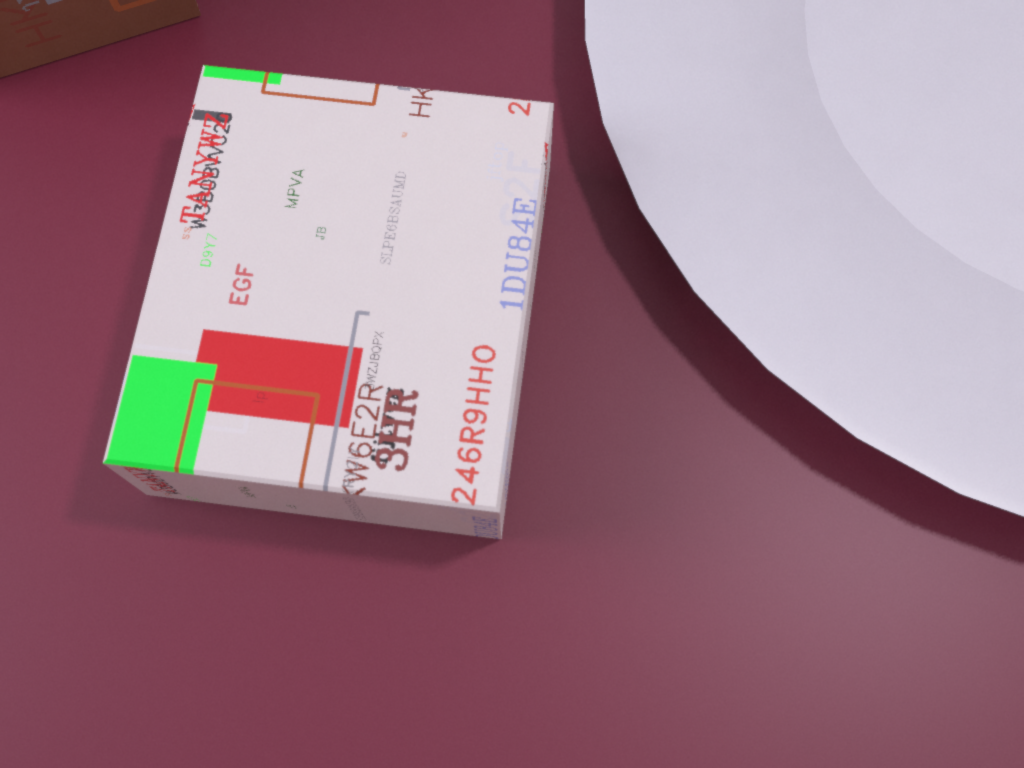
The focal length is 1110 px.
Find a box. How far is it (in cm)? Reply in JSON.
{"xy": [339, 303], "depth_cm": 22.0}
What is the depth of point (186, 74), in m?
0.270
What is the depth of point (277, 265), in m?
0.222
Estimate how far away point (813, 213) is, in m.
0.246
